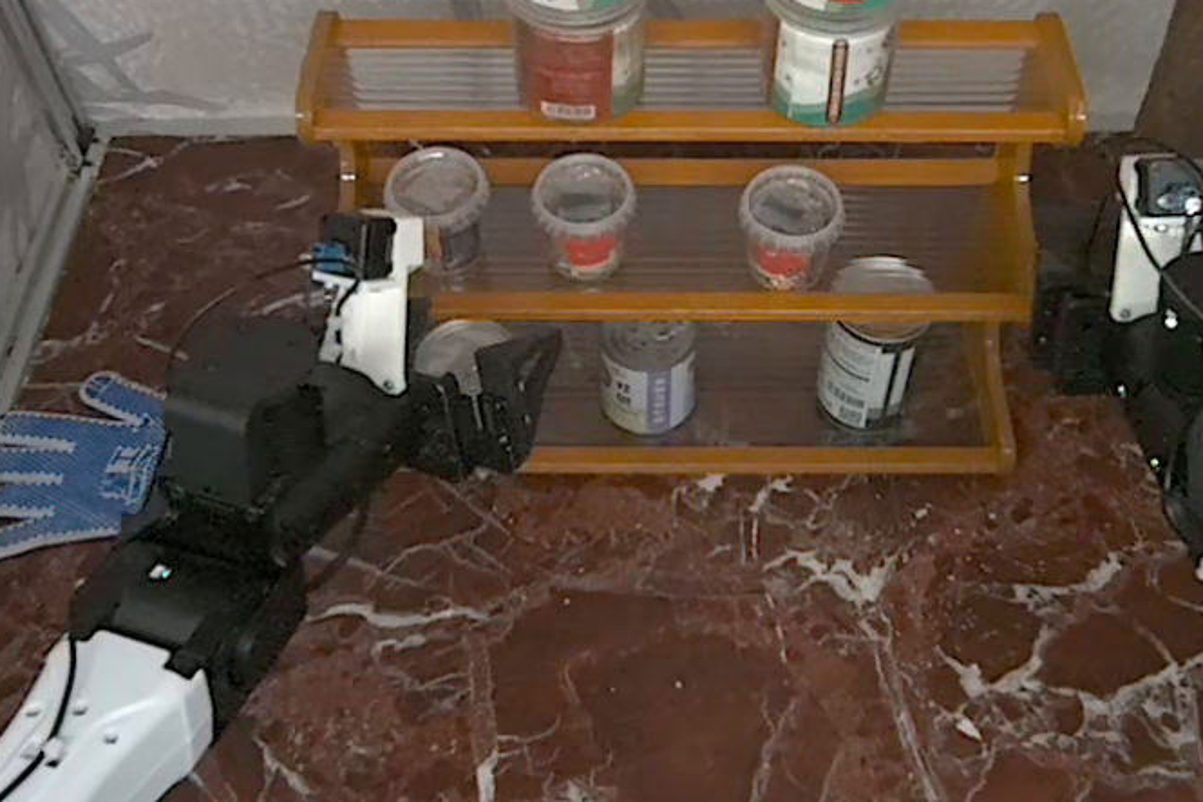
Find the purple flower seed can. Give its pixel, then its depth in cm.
(650, 375), 95.7 cm
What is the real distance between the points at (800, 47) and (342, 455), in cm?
35.2
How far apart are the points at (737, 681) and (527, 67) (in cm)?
43.8
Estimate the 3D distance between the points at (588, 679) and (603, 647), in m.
0.026
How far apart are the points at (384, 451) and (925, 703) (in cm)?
43.6
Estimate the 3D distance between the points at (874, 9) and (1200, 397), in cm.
28.9
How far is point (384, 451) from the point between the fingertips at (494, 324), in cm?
12.6
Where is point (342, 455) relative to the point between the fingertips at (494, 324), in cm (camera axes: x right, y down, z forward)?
-6.2, 5.7, -12.0
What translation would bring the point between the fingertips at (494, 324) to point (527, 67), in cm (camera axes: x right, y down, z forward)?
1.6, -15.5, 3.2
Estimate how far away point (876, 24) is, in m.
0.791
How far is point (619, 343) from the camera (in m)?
0.963
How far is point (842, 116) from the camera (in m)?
0.821
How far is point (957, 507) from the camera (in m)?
0.992
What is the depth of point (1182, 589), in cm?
95.3
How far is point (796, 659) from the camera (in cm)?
91.5
